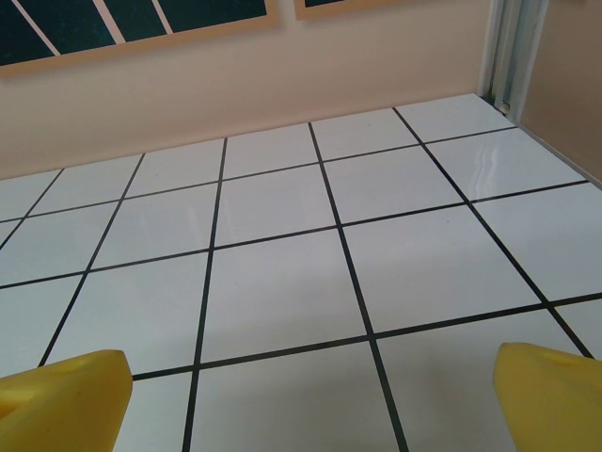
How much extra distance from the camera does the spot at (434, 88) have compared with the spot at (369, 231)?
19.6 cm.
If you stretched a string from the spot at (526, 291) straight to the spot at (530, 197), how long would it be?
9.7 cm.
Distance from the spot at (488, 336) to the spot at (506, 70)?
37.5 cm.
